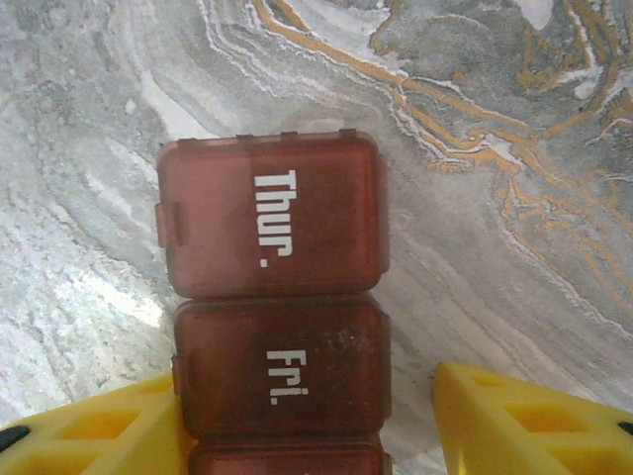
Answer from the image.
Please estimate the real-world length of the lid at column 280, row 215, taking its longest visible dimension. (Unit: centimetres) Roughly is fine.
Answer:
4 cm.
How wide is the lid at column 280, row 215, for grasping purposes? (Unit: centimetres) Roughly is fine.
Answer:
3 cm.
